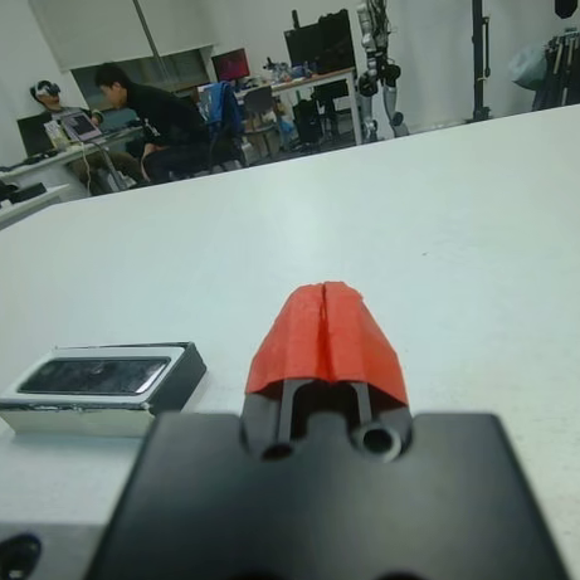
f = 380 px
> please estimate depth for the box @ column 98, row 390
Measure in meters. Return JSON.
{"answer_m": 0.19}
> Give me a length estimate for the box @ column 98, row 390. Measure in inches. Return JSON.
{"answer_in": 4}
